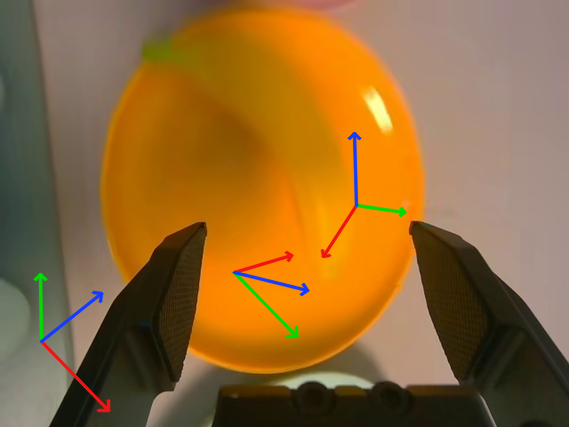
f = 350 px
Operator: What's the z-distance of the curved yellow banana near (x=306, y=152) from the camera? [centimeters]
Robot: 21.9
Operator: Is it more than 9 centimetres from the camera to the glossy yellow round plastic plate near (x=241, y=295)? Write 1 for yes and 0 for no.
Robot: 1
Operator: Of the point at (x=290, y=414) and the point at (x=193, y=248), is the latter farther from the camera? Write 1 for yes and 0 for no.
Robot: 1
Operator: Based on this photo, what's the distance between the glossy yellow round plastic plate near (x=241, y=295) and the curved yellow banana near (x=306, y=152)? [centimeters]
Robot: 9.5
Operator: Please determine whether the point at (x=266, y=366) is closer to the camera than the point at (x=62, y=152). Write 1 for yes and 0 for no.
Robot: 0
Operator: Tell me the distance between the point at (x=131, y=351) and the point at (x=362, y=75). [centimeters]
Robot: 21.3
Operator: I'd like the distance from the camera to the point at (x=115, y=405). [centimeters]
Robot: 7.0
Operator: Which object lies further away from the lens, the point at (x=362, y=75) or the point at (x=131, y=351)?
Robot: point at (x=362, y=75)
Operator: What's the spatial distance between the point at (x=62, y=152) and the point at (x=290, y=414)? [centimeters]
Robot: 16.2
